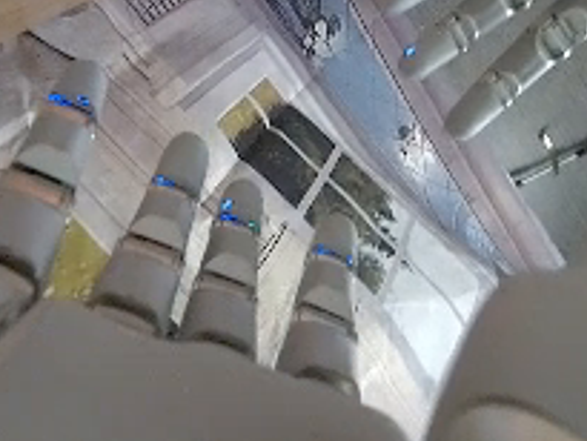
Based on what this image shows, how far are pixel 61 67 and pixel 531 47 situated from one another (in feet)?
1.40

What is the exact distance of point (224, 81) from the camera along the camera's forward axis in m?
0.69

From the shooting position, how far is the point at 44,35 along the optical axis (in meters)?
0.56

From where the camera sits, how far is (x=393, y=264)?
2.336ft

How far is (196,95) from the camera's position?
2.119 feet

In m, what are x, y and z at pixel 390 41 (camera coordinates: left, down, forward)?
(-0.144, -0.250, 0.963)

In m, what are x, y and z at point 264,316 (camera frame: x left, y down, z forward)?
(0.027, 0.079, 0.572)

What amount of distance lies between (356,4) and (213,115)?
39.3cm

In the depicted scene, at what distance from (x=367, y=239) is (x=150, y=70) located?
28.5 centimetres

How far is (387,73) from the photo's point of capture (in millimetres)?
934

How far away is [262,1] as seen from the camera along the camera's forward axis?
81.6cm

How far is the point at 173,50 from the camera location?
0.66 metres

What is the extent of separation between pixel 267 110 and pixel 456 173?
0.37 metres

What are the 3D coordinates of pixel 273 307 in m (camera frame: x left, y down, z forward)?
(0.020, 0.073, 0.583)

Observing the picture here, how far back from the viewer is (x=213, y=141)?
624 millimetres

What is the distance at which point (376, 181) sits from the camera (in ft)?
2.66

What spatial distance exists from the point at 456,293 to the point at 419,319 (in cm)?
9.1
